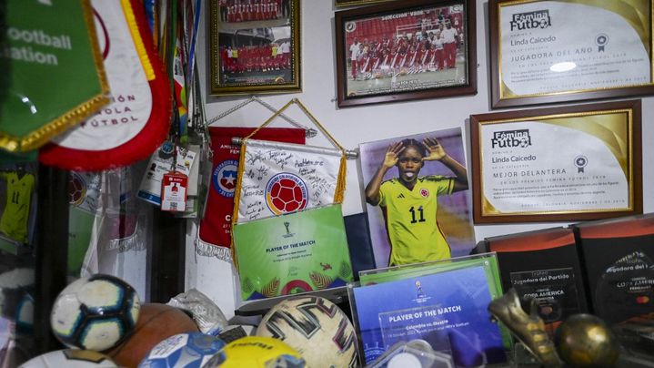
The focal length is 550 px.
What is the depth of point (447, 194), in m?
1.150
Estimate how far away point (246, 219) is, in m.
1.228
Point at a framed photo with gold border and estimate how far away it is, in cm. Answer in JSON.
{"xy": [558, 164], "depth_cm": 109.8}
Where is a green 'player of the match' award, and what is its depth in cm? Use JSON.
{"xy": [292, 253], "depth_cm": 118.7}
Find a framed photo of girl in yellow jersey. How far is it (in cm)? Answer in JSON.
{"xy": [417, 198], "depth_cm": 116.0}
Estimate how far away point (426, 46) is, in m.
1.171
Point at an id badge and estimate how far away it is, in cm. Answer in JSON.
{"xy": [174, 191], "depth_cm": 115.4}
